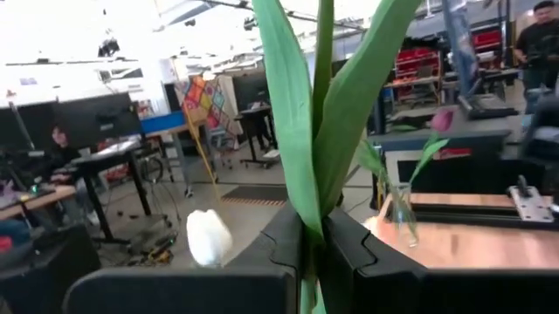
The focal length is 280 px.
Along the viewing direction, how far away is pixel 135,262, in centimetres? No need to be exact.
249 centimetres
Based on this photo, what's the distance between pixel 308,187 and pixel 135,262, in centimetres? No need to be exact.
288 centimetres
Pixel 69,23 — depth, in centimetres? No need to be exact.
411 centimetres
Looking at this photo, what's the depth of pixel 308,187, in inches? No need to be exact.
3 inches
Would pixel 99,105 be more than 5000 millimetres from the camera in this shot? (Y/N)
N
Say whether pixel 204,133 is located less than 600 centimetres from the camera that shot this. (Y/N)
Y
